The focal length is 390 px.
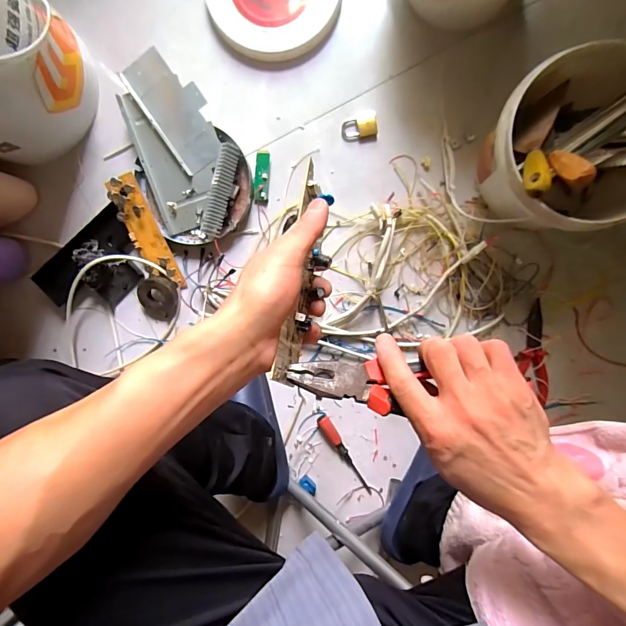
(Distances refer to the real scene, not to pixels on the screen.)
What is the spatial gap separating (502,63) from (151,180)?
60.8 centimetres

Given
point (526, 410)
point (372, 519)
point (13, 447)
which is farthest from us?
point (372, 519)

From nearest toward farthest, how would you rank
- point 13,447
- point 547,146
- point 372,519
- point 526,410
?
point 13,447 → point 526,410 → point 547,146 → point 372,519

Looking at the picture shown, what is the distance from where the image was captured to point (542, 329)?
654 mm

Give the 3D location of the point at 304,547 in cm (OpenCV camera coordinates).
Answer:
(-0.9, 23.9, 39.4)

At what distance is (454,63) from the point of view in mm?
632

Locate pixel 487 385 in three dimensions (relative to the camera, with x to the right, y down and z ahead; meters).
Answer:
(0.123, 0.051, 0.272)

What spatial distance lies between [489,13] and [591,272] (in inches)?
17.40

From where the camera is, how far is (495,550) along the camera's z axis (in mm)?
368

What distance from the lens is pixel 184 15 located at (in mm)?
648

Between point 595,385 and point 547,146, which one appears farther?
point 595,385

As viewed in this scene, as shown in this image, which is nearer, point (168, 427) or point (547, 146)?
point (168, 427)

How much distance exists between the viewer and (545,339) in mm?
659

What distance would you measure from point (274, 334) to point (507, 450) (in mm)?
179

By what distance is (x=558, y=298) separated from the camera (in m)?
0.650

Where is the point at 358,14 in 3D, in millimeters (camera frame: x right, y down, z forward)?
(76, -493, 638)

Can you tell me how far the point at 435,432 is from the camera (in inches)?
10.76

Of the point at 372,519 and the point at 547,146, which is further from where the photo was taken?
the point at 372,519

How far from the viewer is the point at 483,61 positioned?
2.055ft

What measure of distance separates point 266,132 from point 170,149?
0.163 metres

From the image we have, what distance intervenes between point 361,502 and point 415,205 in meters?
0.540

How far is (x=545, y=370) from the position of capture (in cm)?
66.1

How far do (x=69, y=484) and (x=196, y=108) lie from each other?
59.6 cm
